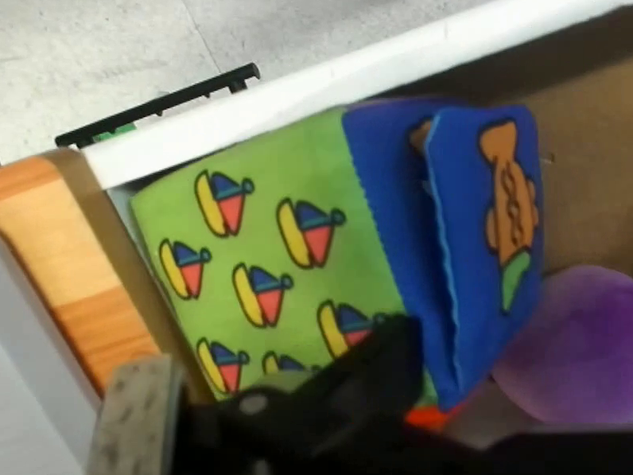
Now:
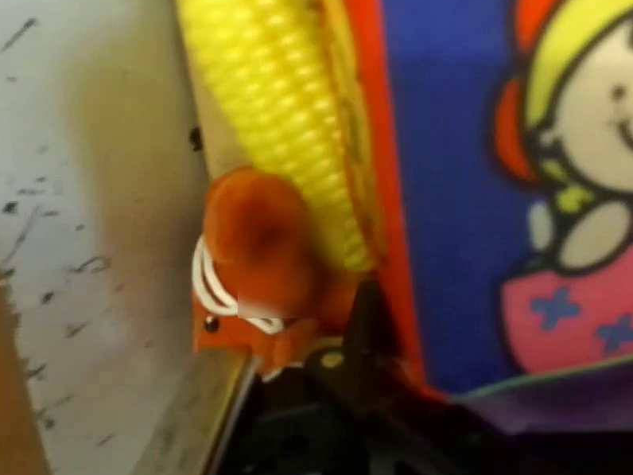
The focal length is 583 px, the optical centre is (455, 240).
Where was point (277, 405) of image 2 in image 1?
on the gripper
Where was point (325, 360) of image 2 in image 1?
on the gripper
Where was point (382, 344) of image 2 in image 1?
on the gripper
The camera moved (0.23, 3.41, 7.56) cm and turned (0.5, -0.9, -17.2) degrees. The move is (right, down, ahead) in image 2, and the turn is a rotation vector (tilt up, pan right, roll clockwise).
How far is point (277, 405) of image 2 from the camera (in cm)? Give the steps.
Same point in image 1: it moves with the camera, so can't triangulate
Depth by eye ≈ 11.0 cm
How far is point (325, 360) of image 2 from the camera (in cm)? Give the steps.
Same point in image 1: it moves with the camera, so can't triangulate
Depth by eye ≈ 11.6 cm
